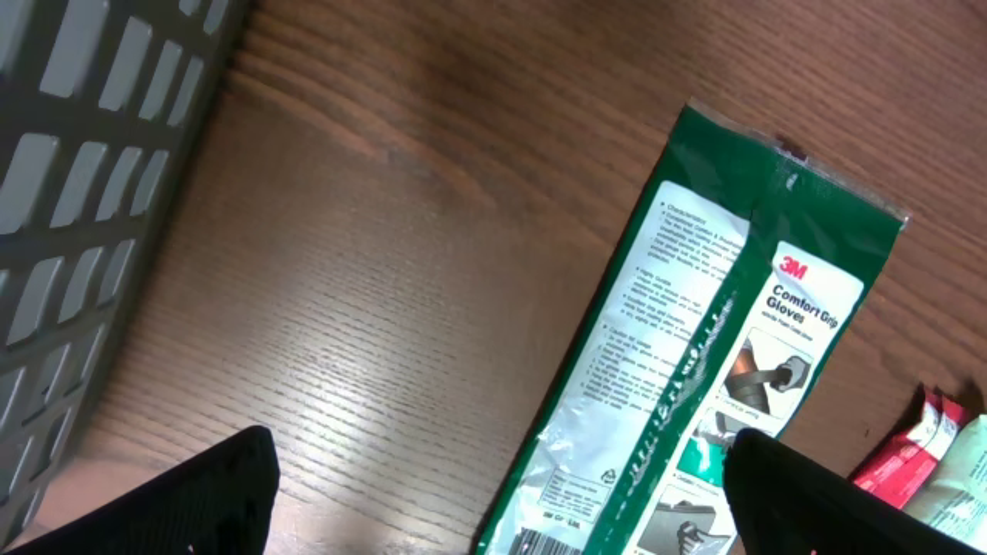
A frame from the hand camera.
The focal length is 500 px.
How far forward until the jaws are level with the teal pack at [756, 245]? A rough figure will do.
0.17 m
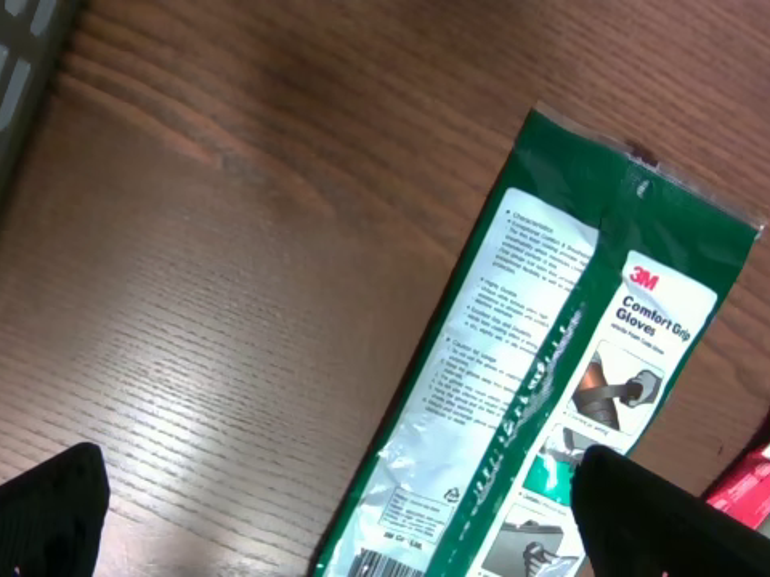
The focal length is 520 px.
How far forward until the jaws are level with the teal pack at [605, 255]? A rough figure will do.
0.17 m
